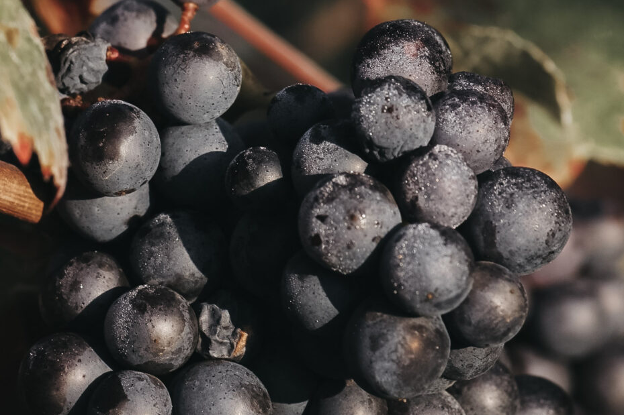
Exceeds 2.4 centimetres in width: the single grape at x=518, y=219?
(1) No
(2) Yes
1
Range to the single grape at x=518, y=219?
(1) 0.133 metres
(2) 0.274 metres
1
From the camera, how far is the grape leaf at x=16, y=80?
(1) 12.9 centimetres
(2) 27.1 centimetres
1
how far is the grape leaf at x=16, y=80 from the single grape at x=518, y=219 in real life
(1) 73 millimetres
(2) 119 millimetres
1
